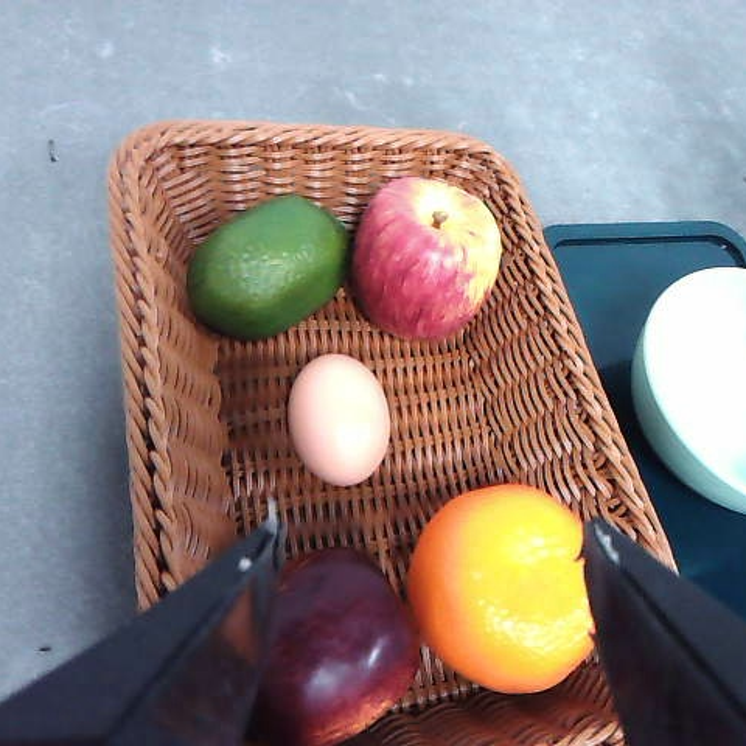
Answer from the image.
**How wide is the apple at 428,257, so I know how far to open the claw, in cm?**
Roughly 6.9 centimeters.

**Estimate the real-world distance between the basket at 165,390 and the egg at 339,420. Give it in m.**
Straight line: 0.069 meters.

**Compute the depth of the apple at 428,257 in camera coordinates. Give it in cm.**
31.3 centimeters or so.

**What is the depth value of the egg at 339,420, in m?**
Somewhere near 0.295 meters.

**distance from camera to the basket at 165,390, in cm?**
It's 26.7 centimeters away.

